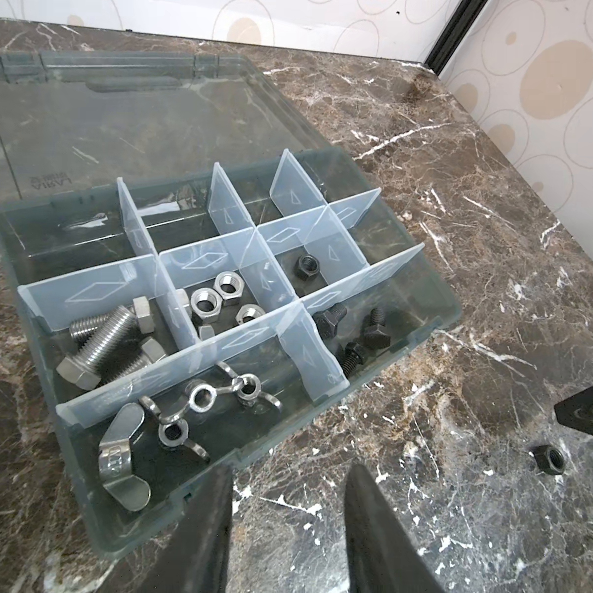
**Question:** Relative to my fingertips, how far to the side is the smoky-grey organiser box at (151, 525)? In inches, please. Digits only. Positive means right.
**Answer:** -2.5

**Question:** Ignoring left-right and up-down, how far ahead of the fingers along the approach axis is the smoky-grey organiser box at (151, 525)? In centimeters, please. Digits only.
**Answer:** 3.1

